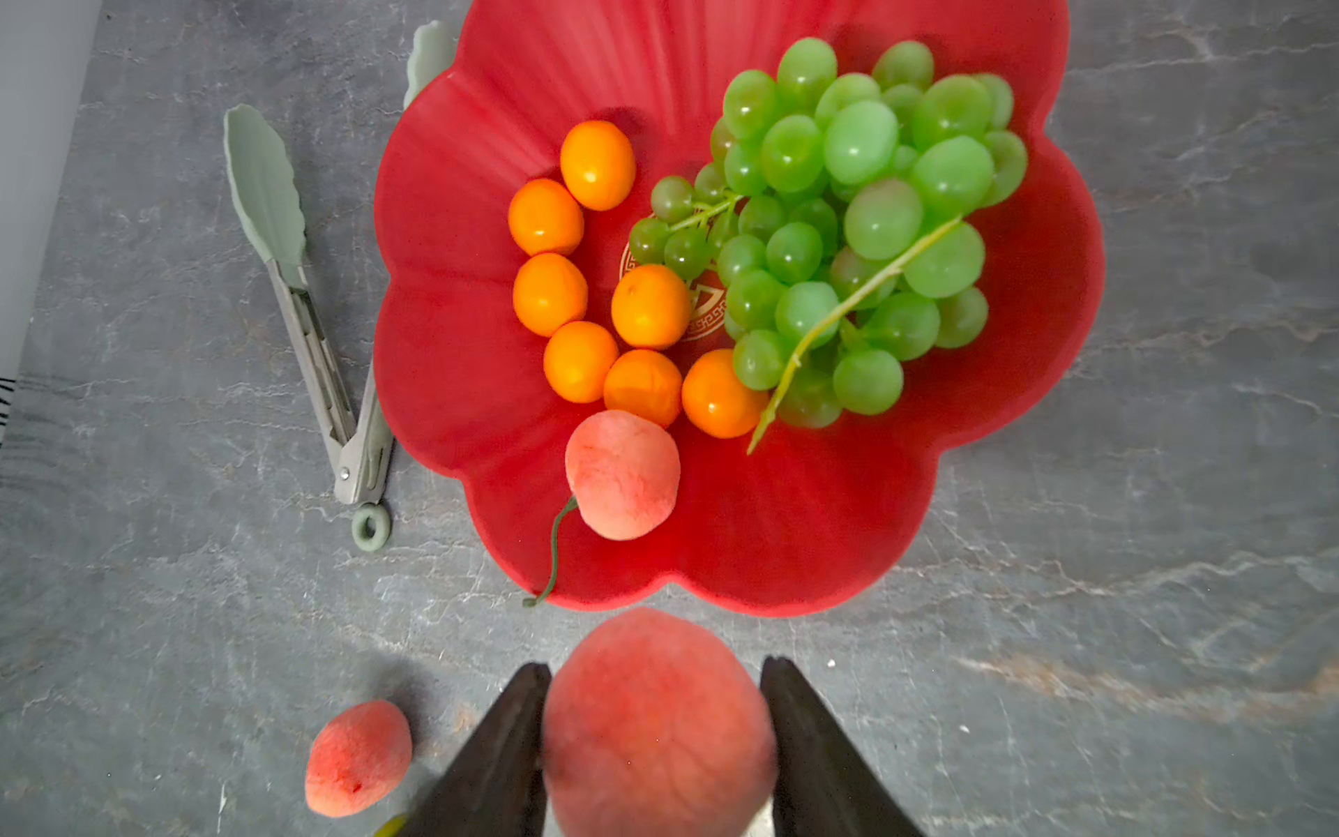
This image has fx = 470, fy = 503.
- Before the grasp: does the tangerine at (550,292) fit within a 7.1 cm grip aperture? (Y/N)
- Y
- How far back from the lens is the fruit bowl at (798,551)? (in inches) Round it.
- Close to 6 in.
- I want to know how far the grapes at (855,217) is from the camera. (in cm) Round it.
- Depth: 12 cm.
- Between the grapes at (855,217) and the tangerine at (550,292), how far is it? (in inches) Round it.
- About 5 in.
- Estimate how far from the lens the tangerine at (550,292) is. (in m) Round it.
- Maybe 0.20 m.
